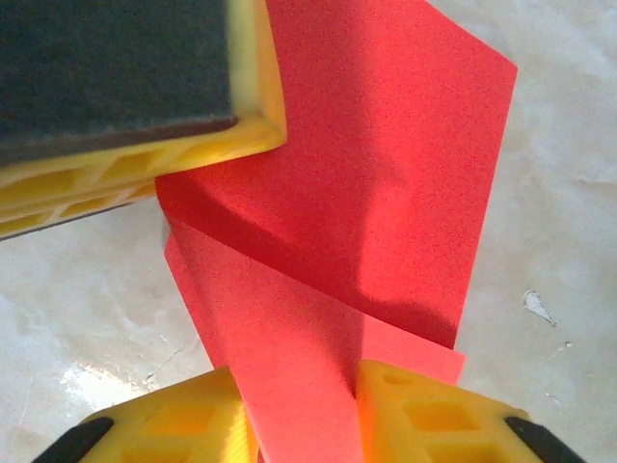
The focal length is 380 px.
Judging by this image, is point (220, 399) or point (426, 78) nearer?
point (220, 399)

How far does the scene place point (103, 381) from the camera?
11.9 centimetres

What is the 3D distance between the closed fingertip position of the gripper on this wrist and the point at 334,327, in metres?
0.01

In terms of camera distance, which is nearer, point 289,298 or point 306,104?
point 289,298

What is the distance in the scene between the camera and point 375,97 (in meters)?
0.12

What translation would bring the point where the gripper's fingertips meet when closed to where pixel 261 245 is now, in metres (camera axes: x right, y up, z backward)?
(-0.014, 0.032, -0.017)

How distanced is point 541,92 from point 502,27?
28 mm

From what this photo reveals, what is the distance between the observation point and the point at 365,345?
106 millimetres

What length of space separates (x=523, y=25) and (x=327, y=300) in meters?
0.12

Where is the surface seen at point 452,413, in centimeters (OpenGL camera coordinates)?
(2.7, -3.3, -7.0)

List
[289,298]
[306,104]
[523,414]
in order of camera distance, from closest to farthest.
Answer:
1. [523,414]
2. [289,298]
3. [306,104]

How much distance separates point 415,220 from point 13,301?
0.436 feet

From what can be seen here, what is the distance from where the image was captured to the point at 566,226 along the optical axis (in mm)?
124

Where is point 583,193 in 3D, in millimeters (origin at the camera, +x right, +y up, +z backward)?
(92, 14, -125)

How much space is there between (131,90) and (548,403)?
0.449 feet

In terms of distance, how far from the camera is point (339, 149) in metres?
0.12

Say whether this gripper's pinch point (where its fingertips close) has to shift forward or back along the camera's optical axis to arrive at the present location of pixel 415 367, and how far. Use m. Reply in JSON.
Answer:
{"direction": "forward", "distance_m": 0.018}

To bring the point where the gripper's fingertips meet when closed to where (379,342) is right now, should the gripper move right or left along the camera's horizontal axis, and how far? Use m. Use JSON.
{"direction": "right", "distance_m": 0.020}

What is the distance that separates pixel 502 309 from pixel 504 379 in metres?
0.02

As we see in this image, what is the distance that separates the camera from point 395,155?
0.392 feet

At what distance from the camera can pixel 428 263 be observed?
11.8 centimetres

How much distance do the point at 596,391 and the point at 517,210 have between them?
6.0cm

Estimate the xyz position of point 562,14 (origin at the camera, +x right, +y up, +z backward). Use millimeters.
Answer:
(92, 80, -136)

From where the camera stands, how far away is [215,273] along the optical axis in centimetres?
9.3

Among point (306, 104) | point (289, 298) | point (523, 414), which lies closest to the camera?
point (523, 414)

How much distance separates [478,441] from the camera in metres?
0.06

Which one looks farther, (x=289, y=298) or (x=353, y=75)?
(x=353, y=75)
